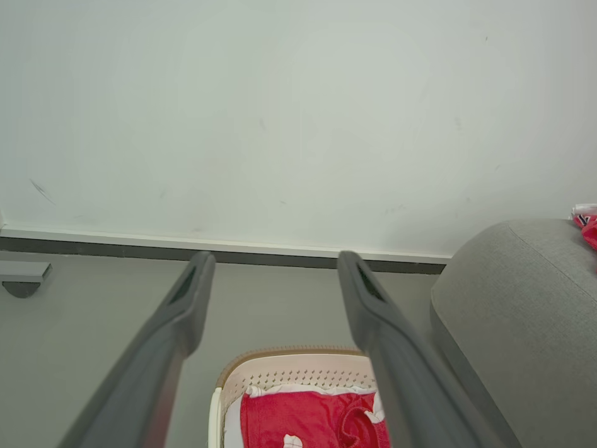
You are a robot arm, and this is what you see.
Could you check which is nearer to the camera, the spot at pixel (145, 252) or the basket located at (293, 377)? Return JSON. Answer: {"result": "basket located at (293, 377)"}
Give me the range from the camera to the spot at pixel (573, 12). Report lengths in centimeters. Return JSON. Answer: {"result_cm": 63.5}
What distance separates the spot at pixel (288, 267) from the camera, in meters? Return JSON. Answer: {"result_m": 0.865}
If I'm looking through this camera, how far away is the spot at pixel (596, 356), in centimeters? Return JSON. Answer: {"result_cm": 40.3}
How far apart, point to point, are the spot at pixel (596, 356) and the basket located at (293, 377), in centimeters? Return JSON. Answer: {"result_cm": 40.7}
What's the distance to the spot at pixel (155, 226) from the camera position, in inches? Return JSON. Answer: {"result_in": 28.8}
